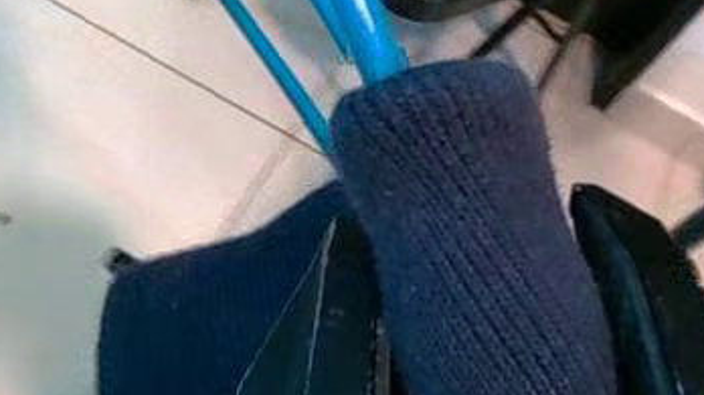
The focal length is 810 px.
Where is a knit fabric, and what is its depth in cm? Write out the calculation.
Location: (496, 323)
Endpoints: (397, 366), (602, 308)
Apparent size = sqrt((602 - 397)**2 + (366 - 308)**2) = 213 px
Physical size ~ 2.0 cm
Depth = focal length * physical size / apparent size = 810 * 2.0 / 213 = 7.6 cm
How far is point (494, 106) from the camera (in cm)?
7.4
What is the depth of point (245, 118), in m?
1.00
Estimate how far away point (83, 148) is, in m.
0.90
